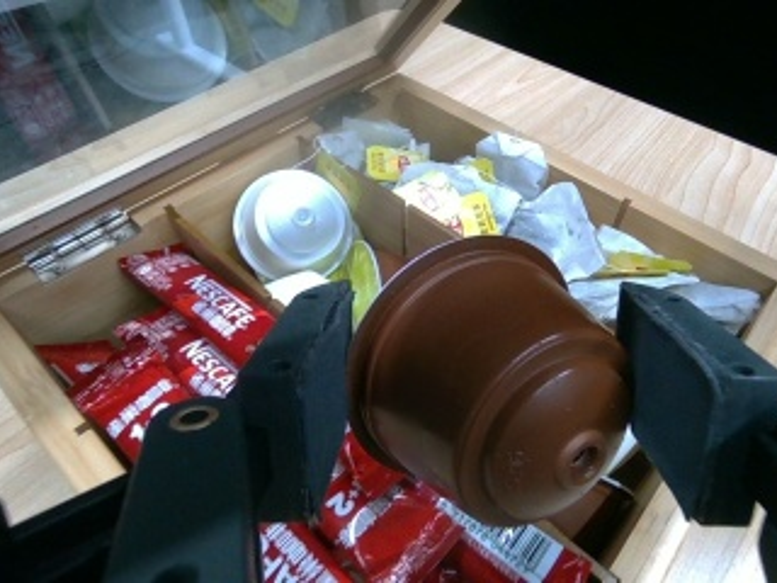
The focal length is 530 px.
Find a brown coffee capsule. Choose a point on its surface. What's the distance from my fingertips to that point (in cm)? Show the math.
Where the fingertips would meet: at (477, 326), depth ≈ 11.4 cm
Brown coffee capsule: at (491, 394), depth ≈ 6.8 cm
Forward = object depth − fingertip depth = 6.8 − 11.4 = -4.6 cm
Right of the fingertips ≈ -0.2 cm
Down from the fingertips ≈ 0.6 cm
Distance = √(forward² + right² + down²) = √((-4.6)² + (-0.2)² + 0.6²) = 4.6 cm
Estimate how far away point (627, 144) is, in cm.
38.9
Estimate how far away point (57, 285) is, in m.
0.196
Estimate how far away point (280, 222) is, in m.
0.215
